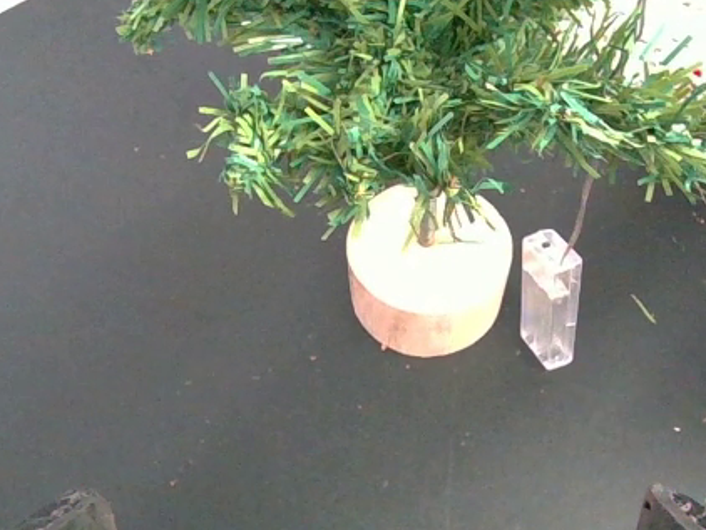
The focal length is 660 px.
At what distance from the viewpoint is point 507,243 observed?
36.9cm

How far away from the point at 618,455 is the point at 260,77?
1.255 feet

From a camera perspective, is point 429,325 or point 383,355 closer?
point 429,325

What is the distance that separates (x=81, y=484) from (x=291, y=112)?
254 mm

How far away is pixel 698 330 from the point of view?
387 millimetres

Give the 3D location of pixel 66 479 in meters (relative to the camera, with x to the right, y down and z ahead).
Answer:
(-0.156, 0.117, 0.356)

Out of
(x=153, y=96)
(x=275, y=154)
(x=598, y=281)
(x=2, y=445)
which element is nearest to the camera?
(x=275, y=154)

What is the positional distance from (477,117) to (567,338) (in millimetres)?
217

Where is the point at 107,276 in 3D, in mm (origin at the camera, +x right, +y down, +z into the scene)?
(-158, 8, 431)

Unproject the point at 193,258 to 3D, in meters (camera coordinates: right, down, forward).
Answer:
(-0.104, -0.004, 0.437)

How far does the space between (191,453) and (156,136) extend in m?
0.253

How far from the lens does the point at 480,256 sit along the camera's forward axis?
0.364 meters

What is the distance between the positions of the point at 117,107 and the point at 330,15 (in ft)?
1.086

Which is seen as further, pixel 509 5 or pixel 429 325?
pixel 429 325

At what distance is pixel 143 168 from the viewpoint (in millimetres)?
485

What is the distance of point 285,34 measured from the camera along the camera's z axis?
0.813 ft

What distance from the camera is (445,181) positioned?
0.539 ft

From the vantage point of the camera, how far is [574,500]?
0.333 metres

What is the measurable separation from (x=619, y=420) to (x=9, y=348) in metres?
0.364

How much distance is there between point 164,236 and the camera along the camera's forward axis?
0.448 m

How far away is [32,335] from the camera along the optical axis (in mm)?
409

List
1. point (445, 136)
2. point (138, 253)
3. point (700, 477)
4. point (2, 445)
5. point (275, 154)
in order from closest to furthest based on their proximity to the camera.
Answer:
point (445, 136)
point (275, 154)
point (700, 477)
point (2, 445)
point (138, 253)

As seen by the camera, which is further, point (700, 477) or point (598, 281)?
point (598, 281)
